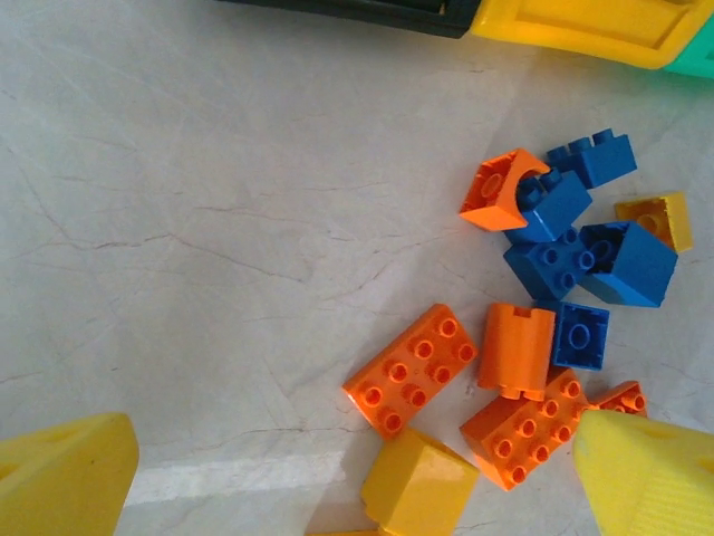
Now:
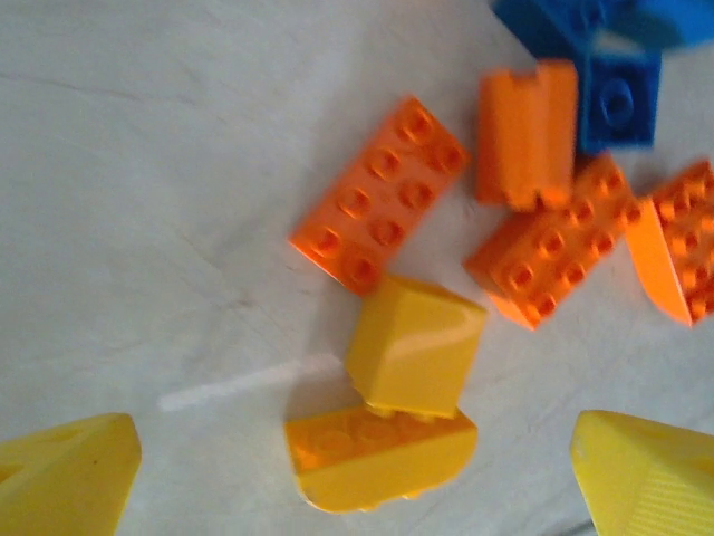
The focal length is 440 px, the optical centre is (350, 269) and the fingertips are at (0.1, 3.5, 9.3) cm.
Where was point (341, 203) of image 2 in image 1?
[387, 370]
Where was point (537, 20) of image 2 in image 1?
[531, 273]
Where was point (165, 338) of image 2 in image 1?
[235, 447]
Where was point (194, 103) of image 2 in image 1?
[304, 283]
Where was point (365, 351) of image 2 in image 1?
[383, 484]
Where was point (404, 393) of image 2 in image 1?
[410, 525]
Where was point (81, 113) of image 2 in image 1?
[232, 277]
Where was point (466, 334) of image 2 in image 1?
[461, 486]
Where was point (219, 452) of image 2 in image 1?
out of view
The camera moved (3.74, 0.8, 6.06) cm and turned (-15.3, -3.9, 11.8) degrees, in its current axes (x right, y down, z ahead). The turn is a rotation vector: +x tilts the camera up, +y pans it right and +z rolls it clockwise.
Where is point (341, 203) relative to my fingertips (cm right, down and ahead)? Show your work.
Same point in image 1: (387, 370)
Lens distortion: small
With the camera's turn undone = (387, 370) rotated by (15.3, 3.9, -11.8) degrees = (424, 239)
Parallax in x = 424 - 341 = 83 px
Pixels from centre = 424 - 350 = 74 px
Depth = (focal length * move right - pixels from centre * move ahead) / parallax = (440 * 3.74 - 74 * 6.06) / 83 = (1645.6 - 448.44) / 83 = 1197.16 / 83 = 14.4 cm
Right of the camera = (x - centre x) * depth / focal length = (341 - 350) * 14.4 / 440 = -0.3 cm
Down from the camera = (y - centre y) * depth / focal length = (203 - 269) * 14.4 / 440 = -2.2 cm
From the fingertips = (right, down, depth) - fingertips = (-0.3, -2.2, 14.4) - (0.1, 3.5, 9.3) = (-0.4, -5.7, 5.1) cm
Between the fingers? no
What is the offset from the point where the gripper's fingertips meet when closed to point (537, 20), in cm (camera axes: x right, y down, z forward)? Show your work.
Same point in image 1: (531, 273)
Lens distortion: small
With the camera's turn undone = (531, 273) rotated by (15.3, 3.9, -11.8) degrees = (561, 108)
Parallax in y = 108 - 20 = 88 px
Pixels from centre = 108 - 269 = -161 px
Depth = (focal length * move down - pixels from centre * move ahead) / parallax = (440 * 0.8 - (-161) * 6.06) / 88 = (352 - (-975.66)) / 88 = 1327.66 / 88 = 15.1 cm
Right of the camera ~ 6.5 cm
Down from the camera ~ -8.7 cm
From the fingertips = (right, down, depth) - fingertips = (6.5, -8.7, 15.1) - (0.1, 3.5, 9.3) = (6.4, -12.2, 5.8) cm
Between the fingers? no
